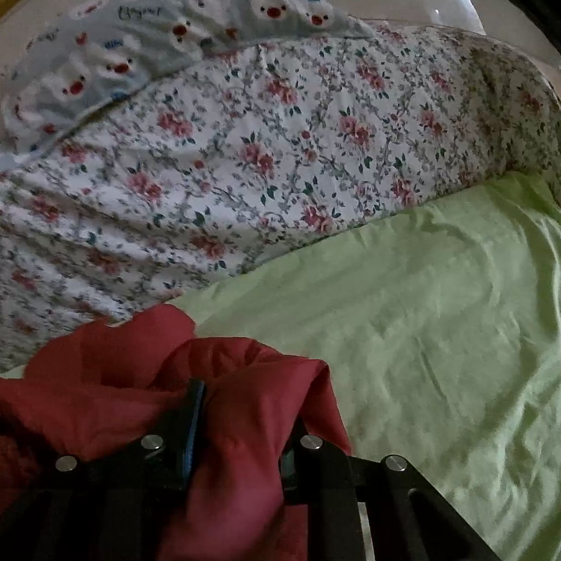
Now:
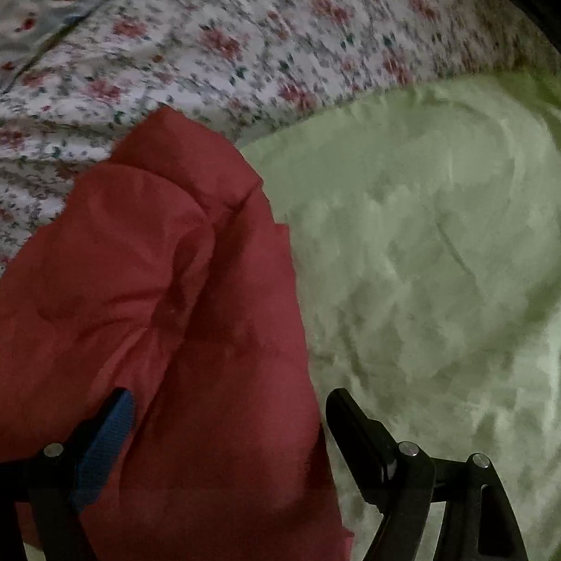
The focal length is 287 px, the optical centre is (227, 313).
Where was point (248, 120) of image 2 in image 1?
[272, 239]
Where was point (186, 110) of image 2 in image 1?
[221, 224]
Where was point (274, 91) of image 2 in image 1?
[298, 214]
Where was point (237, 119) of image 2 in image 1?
[263, 237]
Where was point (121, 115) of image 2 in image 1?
[161, 218]
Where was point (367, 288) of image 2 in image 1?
[369, 407]
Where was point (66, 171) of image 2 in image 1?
[98, 258]
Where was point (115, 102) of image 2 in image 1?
[155, 202]
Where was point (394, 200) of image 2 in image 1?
[391, 333]
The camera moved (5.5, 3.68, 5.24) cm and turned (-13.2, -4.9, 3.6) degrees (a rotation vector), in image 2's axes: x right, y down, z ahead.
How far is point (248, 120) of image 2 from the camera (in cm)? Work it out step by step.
In image 1: (272, 239)
Lens distortion: too large to triangulate
Depth ~ 26.9 cm
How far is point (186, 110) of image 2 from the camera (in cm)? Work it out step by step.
In image 1: (221, 224)
Lens distortion: too large to triangulate
Depth ~ 25.5 cm
